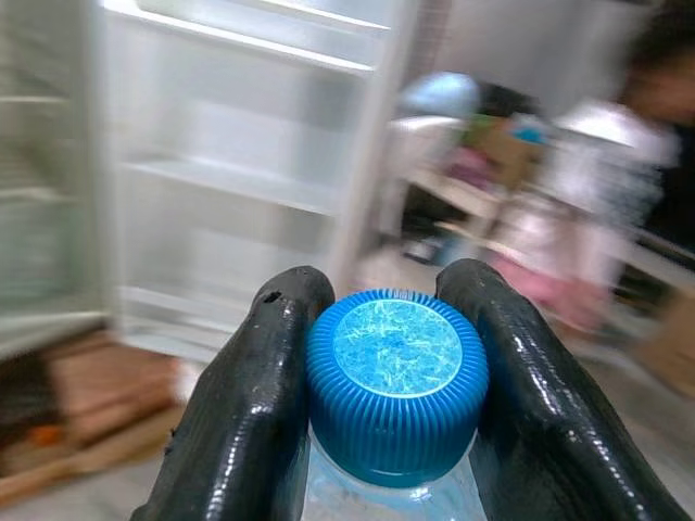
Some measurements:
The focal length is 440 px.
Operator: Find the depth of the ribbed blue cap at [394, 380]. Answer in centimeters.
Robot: The camera is 6.5 cm from the ribbed blue cap at [394, 380].
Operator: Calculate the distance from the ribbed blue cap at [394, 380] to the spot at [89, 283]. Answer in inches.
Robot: Roughly 39.8 in.
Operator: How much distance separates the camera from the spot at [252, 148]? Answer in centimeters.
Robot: Around 68.8 cm.
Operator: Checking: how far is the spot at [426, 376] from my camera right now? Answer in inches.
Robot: It's about 2.6 in away.
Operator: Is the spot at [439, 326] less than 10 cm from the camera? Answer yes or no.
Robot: yes
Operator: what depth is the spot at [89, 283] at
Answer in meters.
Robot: 0.916 m.
